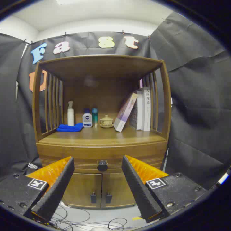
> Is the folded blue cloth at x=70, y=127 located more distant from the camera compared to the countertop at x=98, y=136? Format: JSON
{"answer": true}
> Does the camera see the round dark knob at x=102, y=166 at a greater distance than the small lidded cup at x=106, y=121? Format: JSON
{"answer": false}
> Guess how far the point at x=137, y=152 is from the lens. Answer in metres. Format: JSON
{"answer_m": 0.366}
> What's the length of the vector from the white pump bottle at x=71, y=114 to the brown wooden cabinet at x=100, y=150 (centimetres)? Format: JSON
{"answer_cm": 39.9}
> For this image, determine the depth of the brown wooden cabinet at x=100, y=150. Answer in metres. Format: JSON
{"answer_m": 0.347}
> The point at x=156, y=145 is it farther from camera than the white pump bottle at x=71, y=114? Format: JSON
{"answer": false}
